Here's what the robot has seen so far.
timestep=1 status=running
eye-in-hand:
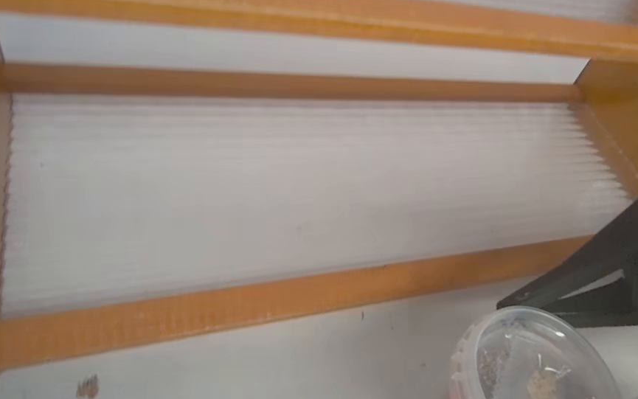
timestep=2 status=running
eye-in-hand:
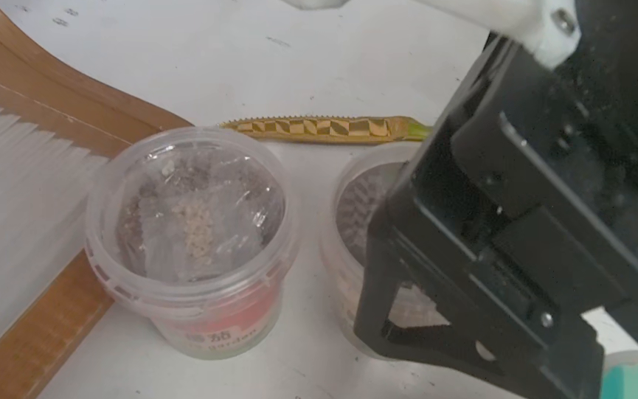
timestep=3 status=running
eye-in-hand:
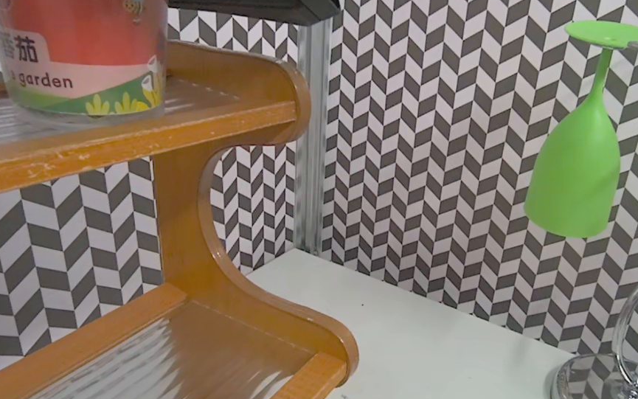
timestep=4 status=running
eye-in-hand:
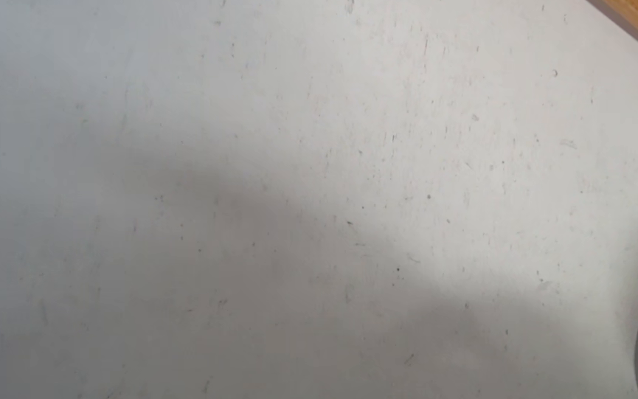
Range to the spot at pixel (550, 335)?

8.4 inches

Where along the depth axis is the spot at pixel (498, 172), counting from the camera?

8.2 inches

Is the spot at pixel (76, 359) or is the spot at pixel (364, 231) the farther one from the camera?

The spot at pixel (364, 231)

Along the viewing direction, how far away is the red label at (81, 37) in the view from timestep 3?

7.3 inches

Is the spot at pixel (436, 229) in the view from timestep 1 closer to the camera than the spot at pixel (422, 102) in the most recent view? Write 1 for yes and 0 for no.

0

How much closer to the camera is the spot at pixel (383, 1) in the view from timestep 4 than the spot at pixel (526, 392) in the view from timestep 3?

12.3 inches

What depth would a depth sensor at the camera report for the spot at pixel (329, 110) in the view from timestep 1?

15.6 inches

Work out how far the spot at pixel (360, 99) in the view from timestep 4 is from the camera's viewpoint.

7.0 inches

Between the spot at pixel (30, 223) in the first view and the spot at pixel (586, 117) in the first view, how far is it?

18.2 inches

